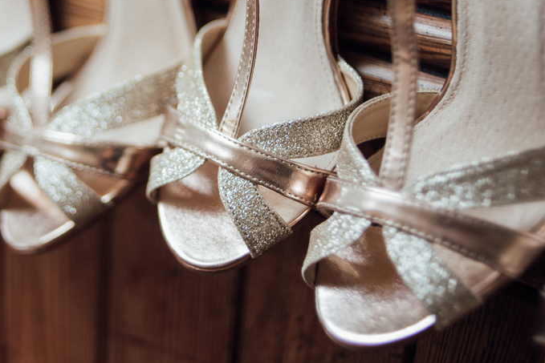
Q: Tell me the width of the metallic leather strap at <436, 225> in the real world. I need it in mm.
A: 12 millimetres
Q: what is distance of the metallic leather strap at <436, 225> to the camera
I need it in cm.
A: 31.0 centimetres
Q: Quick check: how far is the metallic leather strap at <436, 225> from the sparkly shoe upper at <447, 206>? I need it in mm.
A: 7 millimetres
